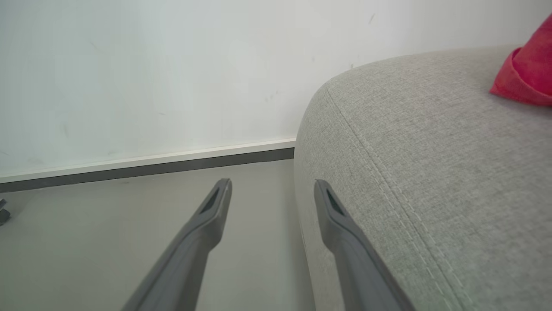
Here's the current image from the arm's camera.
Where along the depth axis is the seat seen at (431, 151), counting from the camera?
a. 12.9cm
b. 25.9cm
a.
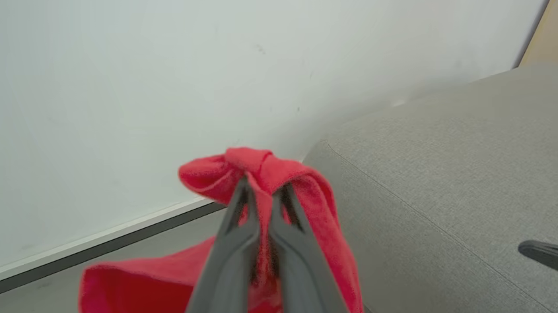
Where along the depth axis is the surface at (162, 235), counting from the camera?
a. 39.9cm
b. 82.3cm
b.
